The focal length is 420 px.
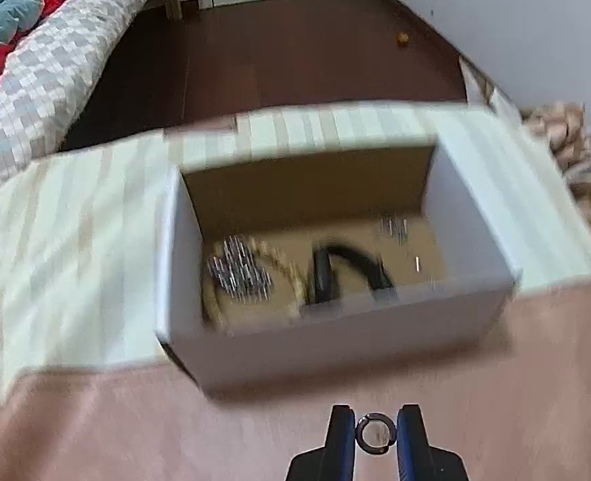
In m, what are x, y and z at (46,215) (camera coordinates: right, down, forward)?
(-0.237, -0.033, 0.342)

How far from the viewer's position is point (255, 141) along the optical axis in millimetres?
376

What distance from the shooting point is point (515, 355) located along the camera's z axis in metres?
0.231

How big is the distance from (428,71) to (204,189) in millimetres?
1407

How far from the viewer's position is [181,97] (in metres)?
1.345

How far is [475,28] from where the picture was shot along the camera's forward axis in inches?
48.39

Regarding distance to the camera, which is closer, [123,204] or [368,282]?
[368,282]

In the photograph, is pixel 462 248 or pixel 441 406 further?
pixel 462 248

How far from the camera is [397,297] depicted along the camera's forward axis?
0.185 m

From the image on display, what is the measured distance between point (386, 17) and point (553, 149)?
151.0cm

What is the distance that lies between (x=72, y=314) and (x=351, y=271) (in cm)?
19.7

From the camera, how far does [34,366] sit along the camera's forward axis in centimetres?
22.8

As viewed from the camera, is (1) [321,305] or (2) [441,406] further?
(1) [321,305]

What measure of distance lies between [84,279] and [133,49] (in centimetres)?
181.9

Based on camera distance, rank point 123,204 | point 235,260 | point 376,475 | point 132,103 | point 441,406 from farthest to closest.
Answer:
point 132,103 > point 123,204 > point 235,260 > point 441,406 > point 376,475

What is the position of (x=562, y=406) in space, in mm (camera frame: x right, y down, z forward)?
(165, 101, 204)

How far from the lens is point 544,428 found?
0.197m

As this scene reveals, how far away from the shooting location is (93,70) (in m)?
0.635

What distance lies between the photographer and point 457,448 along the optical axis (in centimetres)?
19.8

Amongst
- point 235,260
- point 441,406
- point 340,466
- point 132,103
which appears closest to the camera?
point 340,466

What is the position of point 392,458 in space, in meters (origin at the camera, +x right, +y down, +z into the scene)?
(0.050, 0.118, 0.198)

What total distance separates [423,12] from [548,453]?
1.848 metres

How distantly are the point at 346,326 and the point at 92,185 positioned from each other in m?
0.289
